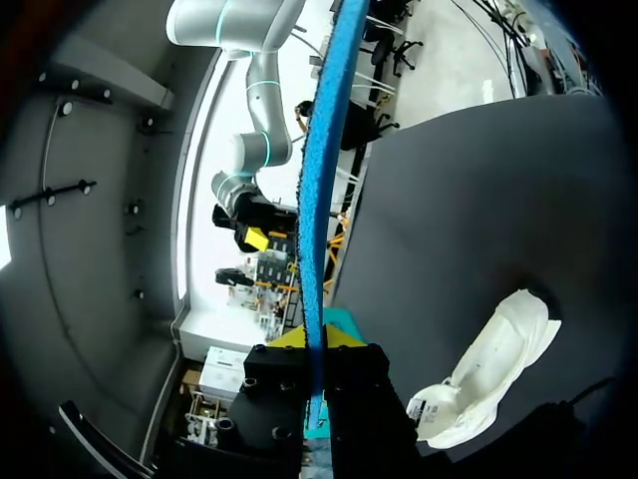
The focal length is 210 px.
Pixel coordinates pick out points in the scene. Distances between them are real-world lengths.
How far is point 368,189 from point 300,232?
31.60 inches

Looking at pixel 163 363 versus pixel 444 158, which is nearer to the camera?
pixel 444 158

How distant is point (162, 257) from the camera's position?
2.668m

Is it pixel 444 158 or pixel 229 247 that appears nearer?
pixel 444 158

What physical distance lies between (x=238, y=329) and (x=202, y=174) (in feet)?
8.714

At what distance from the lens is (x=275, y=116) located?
1.562ft

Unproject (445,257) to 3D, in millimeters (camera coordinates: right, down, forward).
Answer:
(254, 26, 364)

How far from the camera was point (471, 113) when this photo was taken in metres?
0.291

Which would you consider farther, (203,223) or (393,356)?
(203,223)

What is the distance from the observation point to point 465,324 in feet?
0.907

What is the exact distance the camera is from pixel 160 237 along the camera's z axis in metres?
2.576

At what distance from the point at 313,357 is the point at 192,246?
3.661 m

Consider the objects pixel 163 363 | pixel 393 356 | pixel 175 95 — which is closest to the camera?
pixel 393 356

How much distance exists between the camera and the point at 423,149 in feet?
1.550

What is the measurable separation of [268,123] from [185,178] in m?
2.673

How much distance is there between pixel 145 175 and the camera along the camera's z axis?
2.220 meters

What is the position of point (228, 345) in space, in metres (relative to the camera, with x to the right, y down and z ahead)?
(-1.466, 1.672, 2.992)

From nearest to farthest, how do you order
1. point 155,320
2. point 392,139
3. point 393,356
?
point 393,356 < point 392,139 < point 155,320

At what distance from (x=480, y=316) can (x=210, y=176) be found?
3400 millimetres

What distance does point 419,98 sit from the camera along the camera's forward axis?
1.653 metres

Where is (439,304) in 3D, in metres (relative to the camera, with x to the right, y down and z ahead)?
(0.239, 0.118, 0.353)

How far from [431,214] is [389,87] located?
9.225ft

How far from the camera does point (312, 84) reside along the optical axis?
8.393ft
